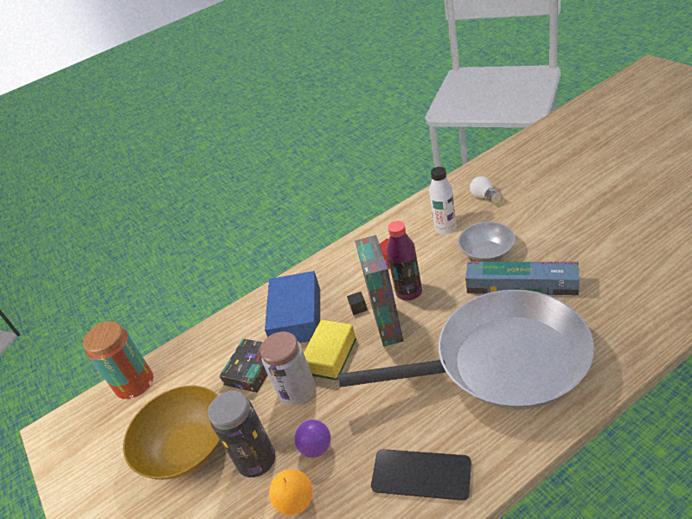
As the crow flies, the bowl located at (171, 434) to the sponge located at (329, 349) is 30.2 centimetres.
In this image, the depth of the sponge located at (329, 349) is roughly 109.2 centimetres.
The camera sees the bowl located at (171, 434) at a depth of 106.9 centimetres.
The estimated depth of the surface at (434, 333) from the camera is 112.3 centimetres.
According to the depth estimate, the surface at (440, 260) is 126.0 centimetres from the camera.
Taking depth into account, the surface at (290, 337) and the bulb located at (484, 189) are 57.2 centimetres apart.
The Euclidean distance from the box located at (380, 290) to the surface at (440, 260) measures 26.5 centimetres.
